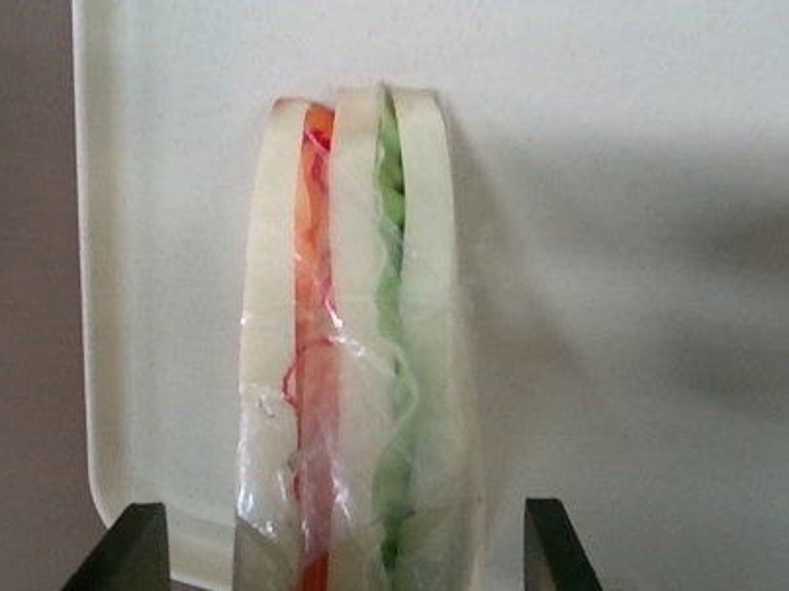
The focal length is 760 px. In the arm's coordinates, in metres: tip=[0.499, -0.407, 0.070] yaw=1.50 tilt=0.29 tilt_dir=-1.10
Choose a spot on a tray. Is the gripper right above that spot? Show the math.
Tray: at (699, 0)
Where the gripper would land: (339, 488)
Error right in the picture: about 0.071 m
Error up in the picture: about 0.099 m
Picture right, in the arm's axes = (cos(yaw), sin(yaw)) = (cos(1.50), sin(1.50)) = (0.071, 0.997)
Picture up, in the arm's axes = (-sin(yaw), cos(yaw)) = (-0.997, 0.071)
Move = error right * picture right + error up * picture up = 0.071 * (0.071, 0.997) + 0.099 * (-0.997, 0.071) = (-0.094, 0.078) m
Goal = tip + move = (0.499, -0.407) + (-0.094, 0.078) = (0.405, -0.329) m
Distance to move = sqrt((-0.094)^2 + 0.078^2) = 0.122 m
Lined up (within 0.02 m)? 0.122 >= 0.02, so no
